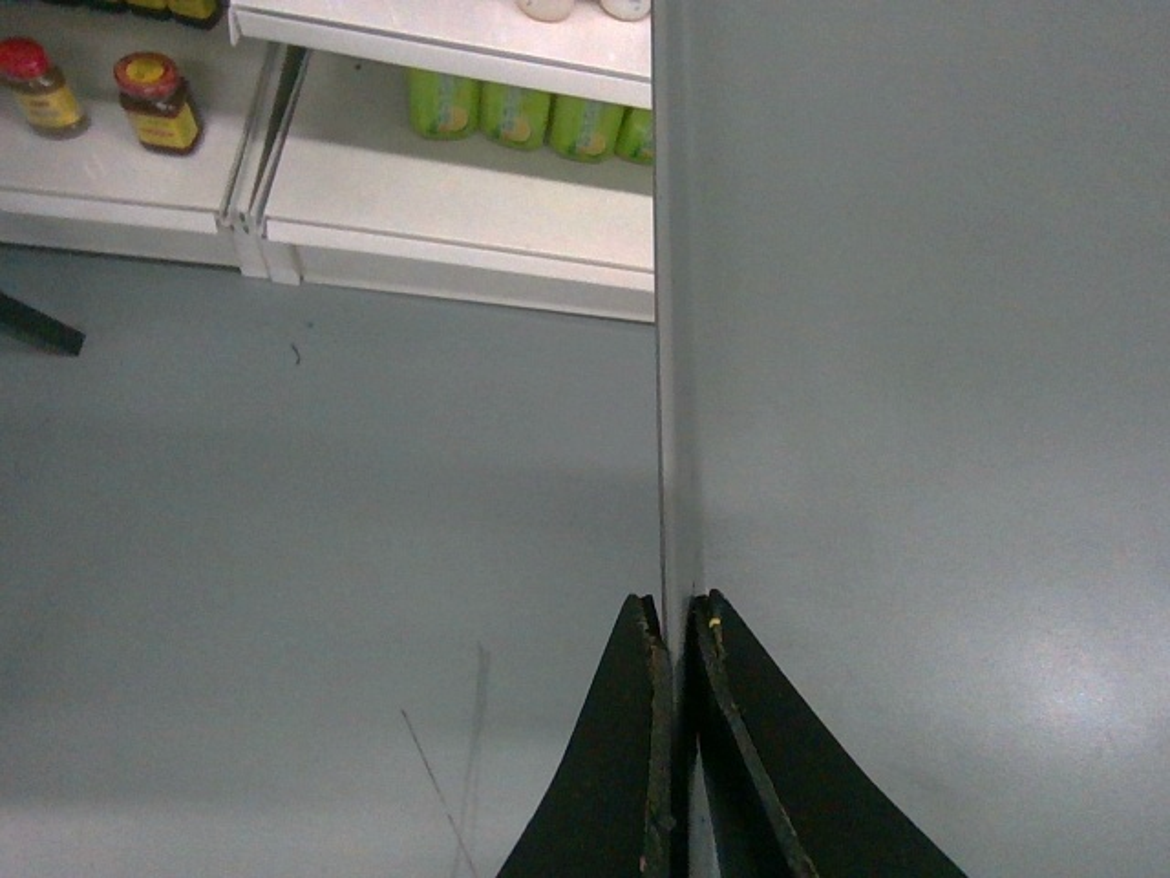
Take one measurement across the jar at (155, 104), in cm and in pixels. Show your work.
Actual size ~ 7.5 cm
Endpoints: (130, 118), (187, 89)
Apparent size = sqrt((187 - 130)**2 + (118 - 89)**2) = 64 px
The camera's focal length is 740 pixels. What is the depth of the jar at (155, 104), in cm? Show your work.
Distance from the camera = focal length * actual size / apparent size = 740 * 7.5 / 64 = 86.7 cm
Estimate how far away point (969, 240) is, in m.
0.128
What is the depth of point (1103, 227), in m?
0.141
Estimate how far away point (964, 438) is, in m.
0.116
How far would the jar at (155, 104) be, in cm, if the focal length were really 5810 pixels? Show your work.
Distance from the camera = focal length * actual size / apparent size = 5810 * 7.5 / 64 = 680.9 cm
